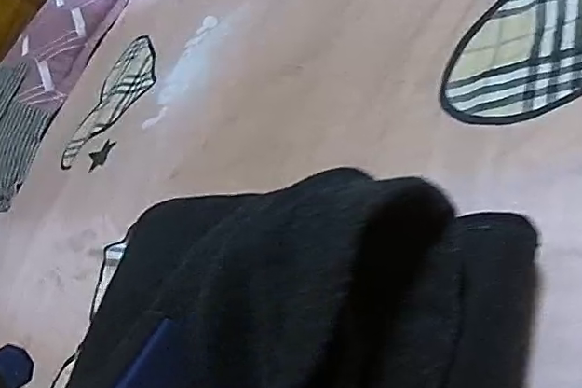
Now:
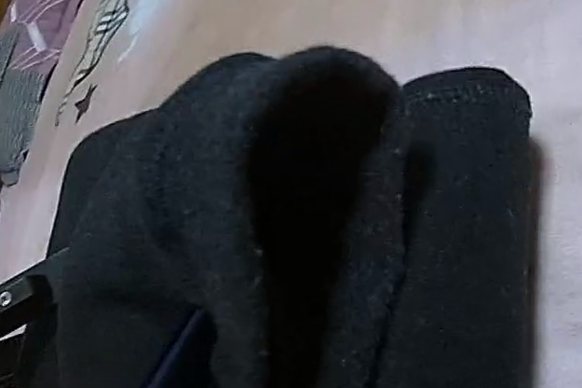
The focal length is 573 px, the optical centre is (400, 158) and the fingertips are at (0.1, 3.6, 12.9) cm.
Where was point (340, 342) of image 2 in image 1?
[412, 357]
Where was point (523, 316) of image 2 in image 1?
[519, 373]
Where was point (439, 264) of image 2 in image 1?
[482, 325]
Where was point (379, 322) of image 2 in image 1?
[449, 351]
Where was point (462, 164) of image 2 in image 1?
[496, 272]
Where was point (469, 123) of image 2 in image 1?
[503, 247]
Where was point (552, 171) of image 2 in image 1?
[546, 285]
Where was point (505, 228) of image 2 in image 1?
[517, 313]
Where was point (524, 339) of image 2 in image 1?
[519, 387]
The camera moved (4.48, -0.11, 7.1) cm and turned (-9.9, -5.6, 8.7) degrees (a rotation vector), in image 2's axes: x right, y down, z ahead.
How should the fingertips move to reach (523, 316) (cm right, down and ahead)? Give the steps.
Same point in image 1: (519, 373)
Lens distortion: too large to triangulate
Depth by eye: about 11.8 cm
Right of the camera: about 2.6 cm
Down from the camera: about 3.4 cm
Offset = (right, down, depth) - fingertips = (2.6, 3.4, 11.8) - (0.1, 3.6, 12.9) = (2.5, -0.2, -1.1) cm
Would the fingertips close on that exact spot? maybe
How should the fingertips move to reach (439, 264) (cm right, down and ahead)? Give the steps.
Same point in image 1: (482, 325)
Lens distortion: small
Without the rotation = (482, 325) rotated by (9.9, 5.6, -8.7) degrees = (553, 206)
Disparity in x = 553 - 439 = 114 px
Pixels from centre = 553 - 400 = 153 px
Depth = (focal length * move right - pixels from centre * move ahead) / disparity = (573 * 4.48 - 153 * 7.1) / 114 = (2567.04 - 1086.3) / 114 = 1480.74 / 114 = 13.0 cm
Right of the camera = (x - centre x) * depth / focal length = (439 - 400) * 13.0 / 573 = 0.9 cm
Down from the camera = (y - centre y) * depth / focal length = (264 - 158) * 13.0 / 573 = 2.4 cm
Offset = (right, down, depth) - fingertips = (0.9, 2.4, 13.0) - (0.1, 3.6, 12.9) = (0.8, -1.2, 0.1) cm
Would the fingertips close on that exact spot? maybe
